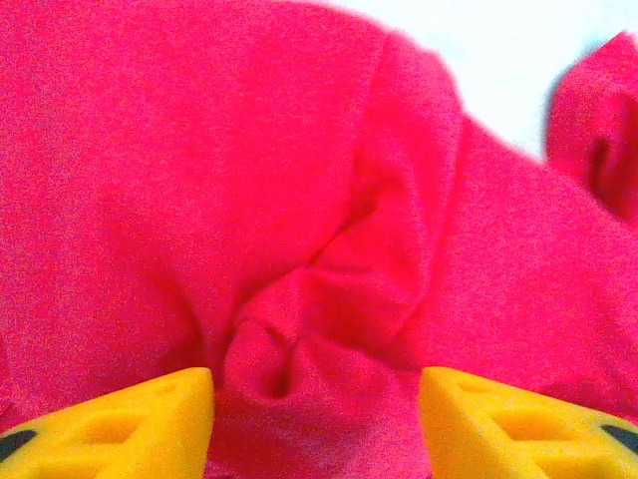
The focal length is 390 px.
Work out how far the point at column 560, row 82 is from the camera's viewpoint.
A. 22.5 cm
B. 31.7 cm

A. 22.5 cm

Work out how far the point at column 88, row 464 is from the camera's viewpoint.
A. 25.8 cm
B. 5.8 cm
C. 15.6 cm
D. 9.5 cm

B. 5.8 cm

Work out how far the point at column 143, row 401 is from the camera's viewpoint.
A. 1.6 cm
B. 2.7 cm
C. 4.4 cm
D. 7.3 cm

D. 7.3 cm

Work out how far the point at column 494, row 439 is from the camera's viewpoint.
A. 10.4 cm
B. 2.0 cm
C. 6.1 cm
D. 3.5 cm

C. 6.1 cm

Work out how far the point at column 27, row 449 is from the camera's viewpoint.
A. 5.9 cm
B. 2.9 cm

A. 5.9 cm

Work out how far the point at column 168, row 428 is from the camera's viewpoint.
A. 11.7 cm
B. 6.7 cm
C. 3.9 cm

B. 6.7 cm

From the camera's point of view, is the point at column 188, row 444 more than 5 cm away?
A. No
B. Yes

B. Yes

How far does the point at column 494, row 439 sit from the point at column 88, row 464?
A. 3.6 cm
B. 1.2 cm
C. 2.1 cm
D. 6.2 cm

D. 6.2 cm

